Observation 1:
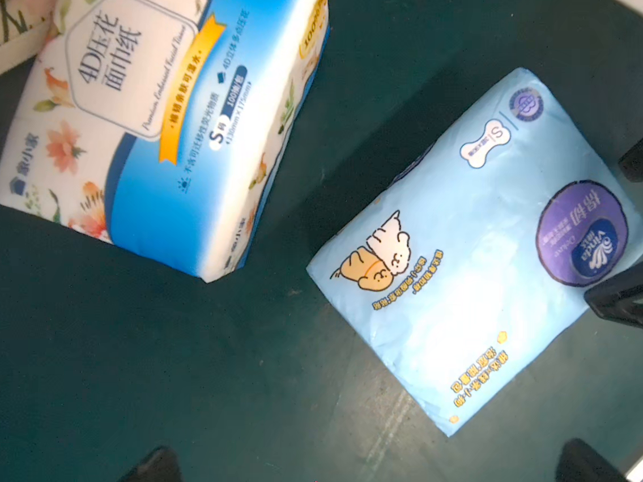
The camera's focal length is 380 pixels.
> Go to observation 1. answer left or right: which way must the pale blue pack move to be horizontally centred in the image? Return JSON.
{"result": "left"}
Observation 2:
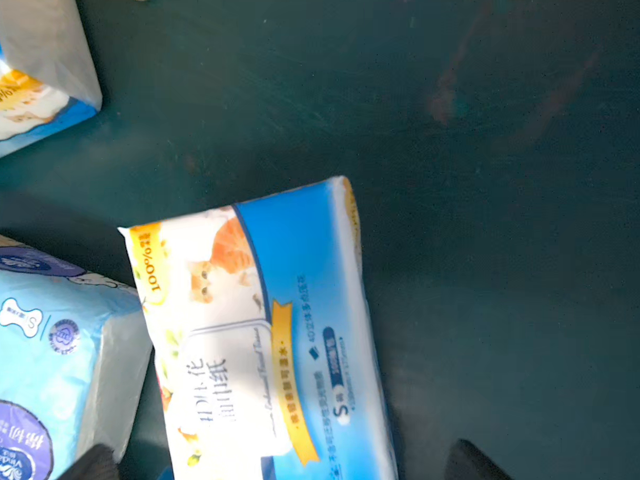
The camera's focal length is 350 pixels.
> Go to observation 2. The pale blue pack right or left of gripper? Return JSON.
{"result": "left"}
